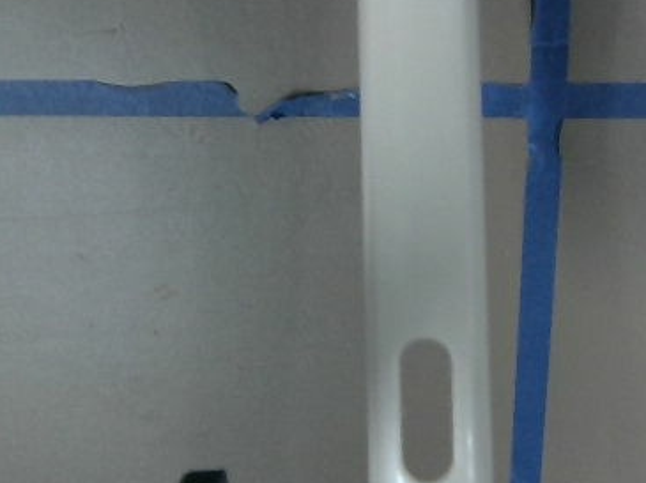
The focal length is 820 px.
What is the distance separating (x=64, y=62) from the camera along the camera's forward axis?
22.7 centimetres

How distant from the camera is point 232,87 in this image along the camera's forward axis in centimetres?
22.4

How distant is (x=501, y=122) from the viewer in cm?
21.8

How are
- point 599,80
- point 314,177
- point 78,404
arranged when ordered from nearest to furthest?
1. point 599,80
2. point 314,177
3. point 78,404

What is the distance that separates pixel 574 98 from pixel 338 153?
0.07 metres

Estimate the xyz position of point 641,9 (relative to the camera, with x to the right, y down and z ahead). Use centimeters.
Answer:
(8.2, -6.0, 20.2)

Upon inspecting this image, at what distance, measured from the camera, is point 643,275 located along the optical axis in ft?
0.76

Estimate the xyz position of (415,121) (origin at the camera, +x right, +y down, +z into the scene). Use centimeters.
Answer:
(1.7, -2.2, 14.9)

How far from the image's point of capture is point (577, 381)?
249 mm

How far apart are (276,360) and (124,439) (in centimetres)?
5.9

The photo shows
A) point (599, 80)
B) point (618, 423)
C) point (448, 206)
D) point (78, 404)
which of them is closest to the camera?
point (448, 206)

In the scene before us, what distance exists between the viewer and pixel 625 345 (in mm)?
242

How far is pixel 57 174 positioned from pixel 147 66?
43 mm

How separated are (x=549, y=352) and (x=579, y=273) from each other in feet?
0.09

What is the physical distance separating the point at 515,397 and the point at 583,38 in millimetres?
112

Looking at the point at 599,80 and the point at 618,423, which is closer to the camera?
the point at 599,80

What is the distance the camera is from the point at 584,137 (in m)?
0.22

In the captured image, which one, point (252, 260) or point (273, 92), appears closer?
point (273, 92)

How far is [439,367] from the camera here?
0.828 feet

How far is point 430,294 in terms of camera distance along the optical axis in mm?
151

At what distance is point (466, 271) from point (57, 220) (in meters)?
0.14

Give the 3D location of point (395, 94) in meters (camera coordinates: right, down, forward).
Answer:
(0.013, -0.027, 0.150)

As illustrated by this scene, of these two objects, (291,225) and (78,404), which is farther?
(78,404)
